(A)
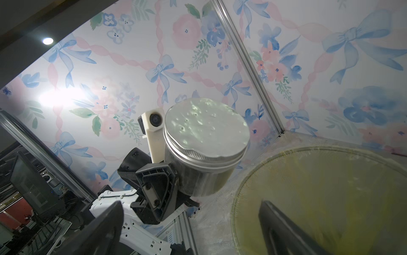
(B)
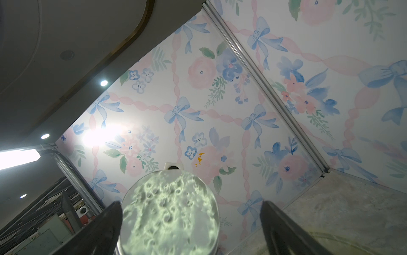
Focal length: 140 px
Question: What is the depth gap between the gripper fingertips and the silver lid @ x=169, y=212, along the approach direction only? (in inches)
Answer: 0.3 inches

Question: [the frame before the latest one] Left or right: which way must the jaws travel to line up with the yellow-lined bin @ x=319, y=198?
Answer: right

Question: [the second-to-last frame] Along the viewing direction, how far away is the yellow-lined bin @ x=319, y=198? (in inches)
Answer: 12.0 inches

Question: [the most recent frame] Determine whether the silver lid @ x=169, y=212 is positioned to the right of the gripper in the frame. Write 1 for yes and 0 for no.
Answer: 0

